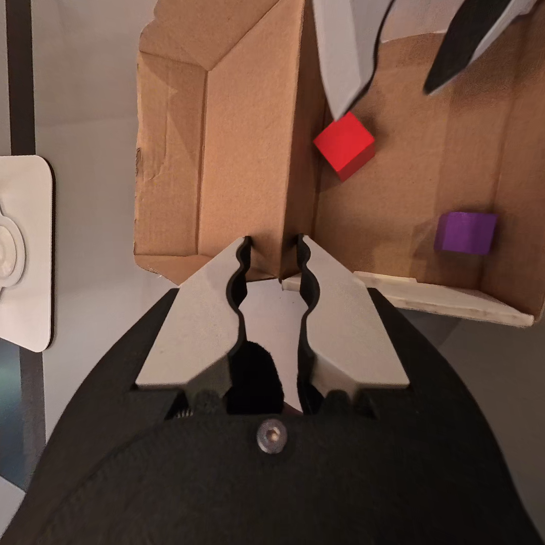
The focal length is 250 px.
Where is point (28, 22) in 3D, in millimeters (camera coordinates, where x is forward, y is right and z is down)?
(261, -266, -272)

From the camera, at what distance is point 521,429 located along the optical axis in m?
0.144

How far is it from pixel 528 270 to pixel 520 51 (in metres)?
0.116

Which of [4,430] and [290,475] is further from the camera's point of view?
[4,430]

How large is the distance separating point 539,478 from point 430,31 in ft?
0.860

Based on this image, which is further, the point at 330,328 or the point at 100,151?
the point at 100,151

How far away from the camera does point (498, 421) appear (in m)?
0.148

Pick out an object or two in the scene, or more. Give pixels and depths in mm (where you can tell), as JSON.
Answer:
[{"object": "purple cube", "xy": [464, 236], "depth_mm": 124}, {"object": "upright side wall", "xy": [250, 160], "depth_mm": 151}, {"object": "clear fitting", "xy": [14, 249]}, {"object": "red cube", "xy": [343, 144], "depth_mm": 136}, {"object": "grey table", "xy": [90, 80], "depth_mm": 237}, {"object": "open mailer box", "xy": [458, 134], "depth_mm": 137}]

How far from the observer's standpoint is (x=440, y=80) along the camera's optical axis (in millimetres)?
95

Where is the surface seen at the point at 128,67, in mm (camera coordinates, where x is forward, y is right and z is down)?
(219, -132, -187)

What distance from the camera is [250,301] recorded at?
19.9cm

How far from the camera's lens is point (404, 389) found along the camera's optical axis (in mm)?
62

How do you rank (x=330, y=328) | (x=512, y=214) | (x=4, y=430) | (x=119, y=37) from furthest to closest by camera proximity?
(x=4, y=430) → (x=119, y=37) → (x=512, y=214) → (x=330, y=328)

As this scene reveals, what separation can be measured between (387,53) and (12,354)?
0.507 metres

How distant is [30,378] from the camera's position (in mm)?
318

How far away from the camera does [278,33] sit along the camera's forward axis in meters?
0.126

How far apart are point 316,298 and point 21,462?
1.621ft

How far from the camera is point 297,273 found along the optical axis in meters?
0.151
